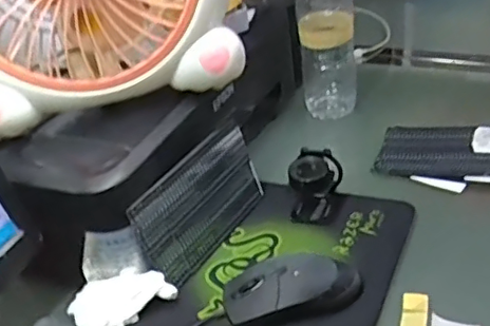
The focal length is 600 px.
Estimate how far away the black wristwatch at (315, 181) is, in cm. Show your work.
Endpoints: (316, 149), (316, 223)
Physical size: about 7.4 cm
Size in pixels = 223 - 149 = 74 px
Distance from the camera = focal length * physical size / size in pixels = 600 * 7.4 / 74 = 60.0 cm
